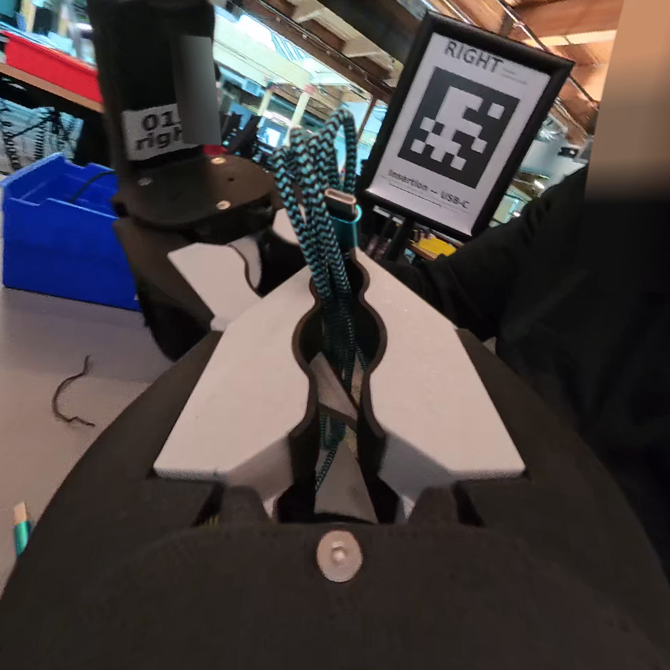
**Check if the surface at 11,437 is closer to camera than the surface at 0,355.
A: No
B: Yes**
B

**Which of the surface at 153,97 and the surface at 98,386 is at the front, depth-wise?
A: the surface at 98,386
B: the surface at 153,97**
B

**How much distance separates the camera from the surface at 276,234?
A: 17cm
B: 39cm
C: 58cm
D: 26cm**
A

